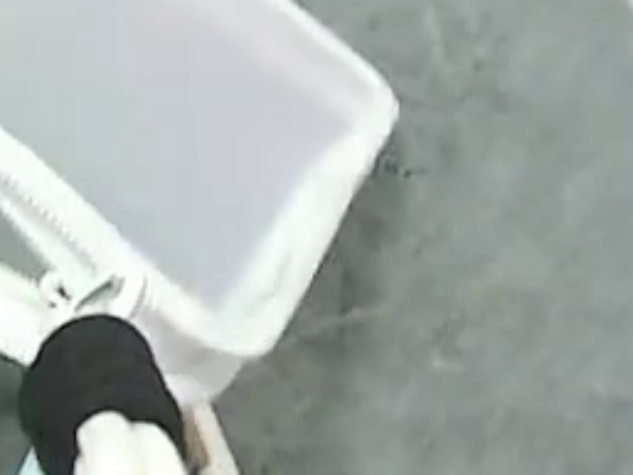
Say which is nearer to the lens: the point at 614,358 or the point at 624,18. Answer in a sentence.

The point at 614,358 is the nearer one.

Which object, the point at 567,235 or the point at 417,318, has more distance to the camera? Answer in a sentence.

The point at 567,235, it's more distant.

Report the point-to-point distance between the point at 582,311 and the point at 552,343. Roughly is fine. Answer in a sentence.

That's roughly 2 centimetres.

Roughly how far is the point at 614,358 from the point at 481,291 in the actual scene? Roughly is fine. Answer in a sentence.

They're about 5 centimetres apart.

